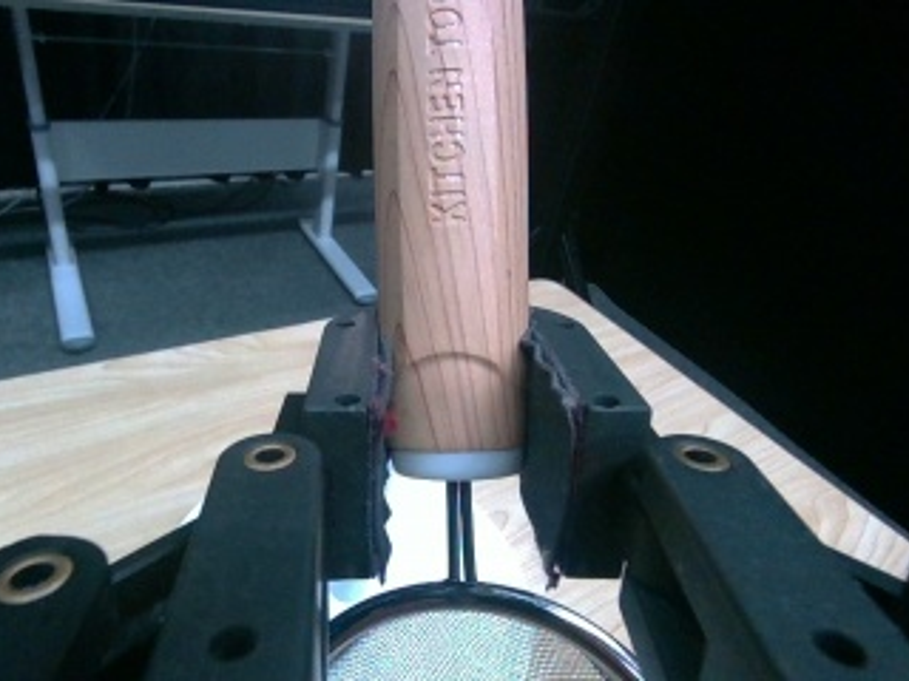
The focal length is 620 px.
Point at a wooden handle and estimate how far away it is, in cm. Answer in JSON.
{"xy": [447, 41], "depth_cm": 9.2}
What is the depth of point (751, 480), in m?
0.068
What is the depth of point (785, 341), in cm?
116.5
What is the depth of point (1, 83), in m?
1.681
